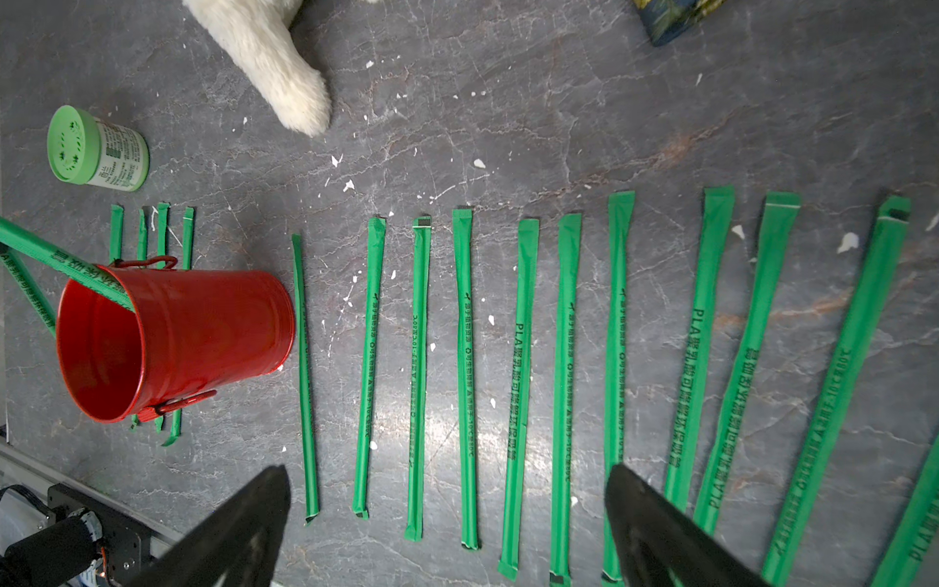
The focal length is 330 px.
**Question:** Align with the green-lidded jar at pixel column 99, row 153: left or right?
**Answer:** left

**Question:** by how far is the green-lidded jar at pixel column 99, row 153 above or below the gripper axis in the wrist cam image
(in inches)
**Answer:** 2.4 up

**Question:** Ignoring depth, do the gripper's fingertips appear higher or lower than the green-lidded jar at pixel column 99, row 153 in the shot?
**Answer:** lower

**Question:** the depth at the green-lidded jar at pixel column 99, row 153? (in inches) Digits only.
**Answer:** 12.4

